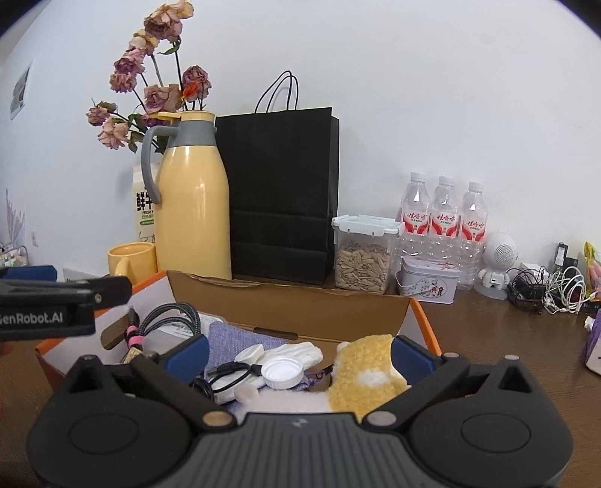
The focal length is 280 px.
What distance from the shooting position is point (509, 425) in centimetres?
4.3

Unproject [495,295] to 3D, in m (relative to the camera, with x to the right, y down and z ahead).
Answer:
(0.413, 0.053, 0.489)

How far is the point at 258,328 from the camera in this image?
357 millimetres

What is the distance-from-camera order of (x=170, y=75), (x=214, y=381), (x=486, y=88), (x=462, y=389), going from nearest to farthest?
(x=462, y=389)
(x=214, y=381)
(x=486, y=88)
(x=170, y=75)

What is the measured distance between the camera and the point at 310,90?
528 millimetres

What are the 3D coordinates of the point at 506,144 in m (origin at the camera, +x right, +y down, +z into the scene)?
(0.453, -0.279, 0.444)

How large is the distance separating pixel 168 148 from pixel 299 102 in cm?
31.2

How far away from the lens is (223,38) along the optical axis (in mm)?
523

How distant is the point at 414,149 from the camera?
513mm

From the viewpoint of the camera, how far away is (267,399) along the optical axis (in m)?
0.160

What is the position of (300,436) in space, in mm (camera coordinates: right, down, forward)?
(0, 34, 50)

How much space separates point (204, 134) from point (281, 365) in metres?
0.391

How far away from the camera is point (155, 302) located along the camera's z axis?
33.0 centimetres

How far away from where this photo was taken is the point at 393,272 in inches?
20.12

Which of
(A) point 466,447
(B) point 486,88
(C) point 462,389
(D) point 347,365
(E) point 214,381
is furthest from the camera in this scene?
(B) point 486,88

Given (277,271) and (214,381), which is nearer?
(214,381)

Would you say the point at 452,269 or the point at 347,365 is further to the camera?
the point at 452,269

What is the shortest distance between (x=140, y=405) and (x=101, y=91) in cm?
116.0

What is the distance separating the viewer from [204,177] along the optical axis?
1.352ft

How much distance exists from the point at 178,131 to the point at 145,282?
0.254 metres

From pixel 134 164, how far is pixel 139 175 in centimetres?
29.1

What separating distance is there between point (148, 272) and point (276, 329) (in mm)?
269

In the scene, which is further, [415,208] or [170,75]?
[170,75]
